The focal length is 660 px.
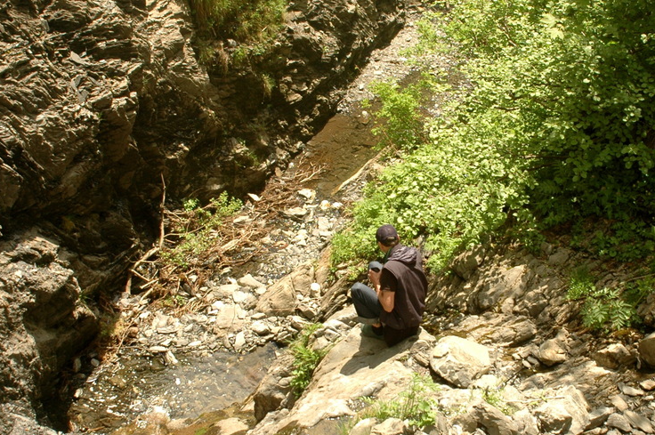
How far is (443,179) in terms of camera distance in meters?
8.73

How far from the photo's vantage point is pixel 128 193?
10870 millimetres

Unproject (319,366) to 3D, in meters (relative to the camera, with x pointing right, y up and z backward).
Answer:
(-0.08, -1.72, -7.60)

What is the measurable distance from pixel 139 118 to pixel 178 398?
464cm

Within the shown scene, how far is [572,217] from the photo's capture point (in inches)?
285

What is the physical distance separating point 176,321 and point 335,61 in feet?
23.2

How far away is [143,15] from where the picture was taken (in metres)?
10.9

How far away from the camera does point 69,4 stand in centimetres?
965

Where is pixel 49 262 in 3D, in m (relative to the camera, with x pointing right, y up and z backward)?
(-3.41, -0.58, -8.64)

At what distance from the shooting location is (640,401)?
549 centimetres

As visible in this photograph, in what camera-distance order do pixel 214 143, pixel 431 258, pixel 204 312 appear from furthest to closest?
pixel 214 143, pixel 204 312, pixel 431 258

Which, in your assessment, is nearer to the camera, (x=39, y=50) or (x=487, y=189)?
(x=487, y=189)

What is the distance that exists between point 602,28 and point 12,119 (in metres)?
6.93

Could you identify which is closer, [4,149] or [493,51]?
[4,149]

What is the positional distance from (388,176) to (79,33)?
4.69 m

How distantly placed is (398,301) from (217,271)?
4754 millimetres

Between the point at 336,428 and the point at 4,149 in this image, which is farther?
the point at 4,149

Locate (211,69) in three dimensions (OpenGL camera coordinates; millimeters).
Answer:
(-2029, 2621, -12280)

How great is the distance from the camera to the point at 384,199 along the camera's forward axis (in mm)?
9397

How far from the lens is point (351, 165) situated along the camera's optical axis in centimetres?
1318

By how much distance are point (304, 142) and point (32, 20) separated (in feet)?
19.2

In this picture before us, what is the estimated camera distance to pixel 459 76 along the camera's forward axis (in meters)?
13.3

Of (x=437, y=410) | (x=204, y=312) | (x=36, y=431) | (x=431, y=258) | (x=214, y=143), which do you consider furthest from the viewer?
(x=214, y=143)
